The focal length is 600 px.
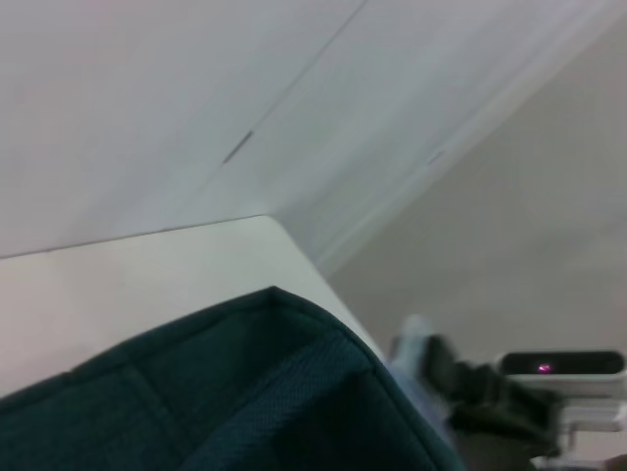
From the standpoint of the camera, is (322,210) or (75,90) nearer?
(75,90)

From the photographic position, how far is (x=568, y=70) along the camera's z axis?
1456 mm

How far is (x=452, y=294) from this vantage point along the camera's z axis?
165.6 cm

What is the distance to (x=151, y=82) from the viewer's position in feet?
1.30

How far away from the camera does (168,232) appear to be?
63.5 centimetres

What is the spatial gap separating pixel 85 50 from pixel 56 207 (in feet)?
0.51

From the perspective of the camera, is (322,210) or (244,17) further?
(322,210)

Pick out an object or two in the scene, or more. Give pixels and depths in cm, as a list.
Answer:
- pale wall (147, 88): 40.0 cm
- grey floor (529, 226): 155.0 cm

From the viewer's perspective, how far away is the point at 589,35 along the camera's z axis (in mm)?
1314

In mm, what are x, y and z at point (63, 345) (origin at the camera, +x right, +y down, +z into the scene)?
(-182, 80, 450)

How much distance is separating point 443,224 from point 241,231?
3.258ft

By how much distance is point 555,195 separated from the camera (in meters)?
1.51

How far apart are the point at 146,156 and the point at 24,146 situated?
115 millimetres

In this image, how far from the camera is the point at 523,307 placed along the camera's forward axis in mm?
1591

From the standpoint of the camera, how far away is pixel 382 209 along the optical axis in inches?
55.52

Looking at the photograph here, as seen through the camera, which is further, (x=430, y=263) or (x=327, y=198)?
(x=430, y=263)

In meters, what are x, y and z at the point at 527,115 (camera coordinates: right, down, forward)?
(0.552, -0.309, 1.507)

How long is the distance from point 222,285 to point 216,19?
0.33m
